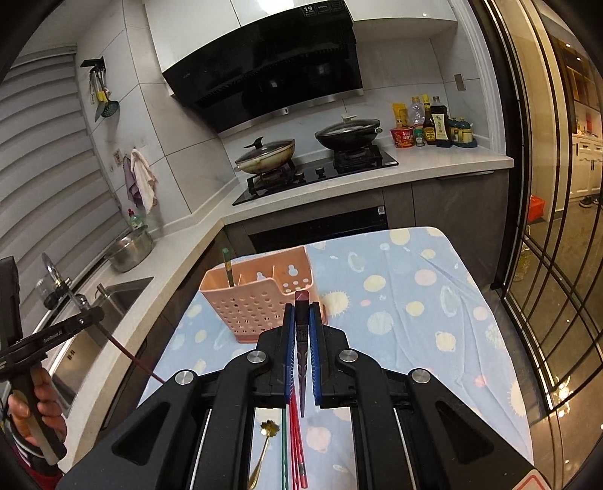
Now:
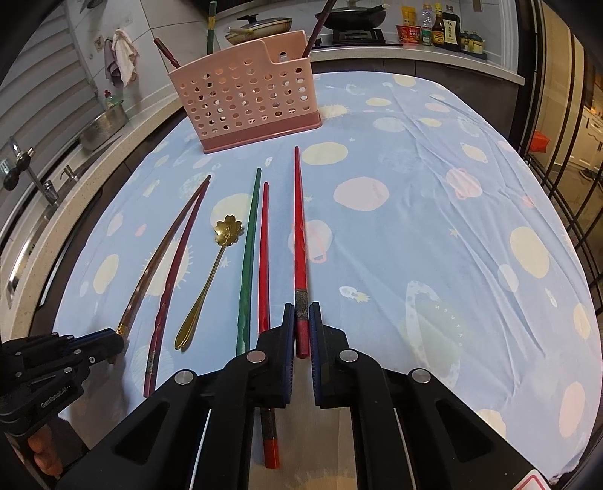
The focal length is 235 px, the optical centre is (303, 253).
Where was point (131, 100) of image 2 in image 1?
[154, 222]
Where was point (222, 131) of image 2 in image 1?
[250, 333]
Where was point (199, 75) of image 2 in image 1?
[227, 298]
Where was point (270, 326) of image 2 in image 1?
[298, 481]
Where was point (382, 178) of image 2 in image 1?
hidden
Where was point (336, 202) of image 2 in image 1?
[334, 413]
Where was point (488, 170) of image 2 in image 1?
[453, 360]
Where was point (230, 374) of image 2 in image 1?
on the gripper
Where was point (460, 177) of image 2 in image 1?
hidden
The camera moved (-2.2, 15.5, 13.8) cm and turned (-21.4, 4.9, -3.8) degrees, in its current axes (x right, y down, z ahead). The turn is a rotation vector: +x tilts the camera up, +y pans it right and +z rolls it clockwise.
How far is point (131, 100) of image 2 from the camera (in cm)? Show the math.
Same point in image 1: (154, 222)
Lens distortion: too large to triangulate
Estimated depth: about 68.3 cm
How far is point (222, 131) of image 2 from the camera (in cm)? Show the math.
Same point in image 1: (250, 333)
Lens distortion: too large to triangulate
Estimated depth: about 28.7 cm
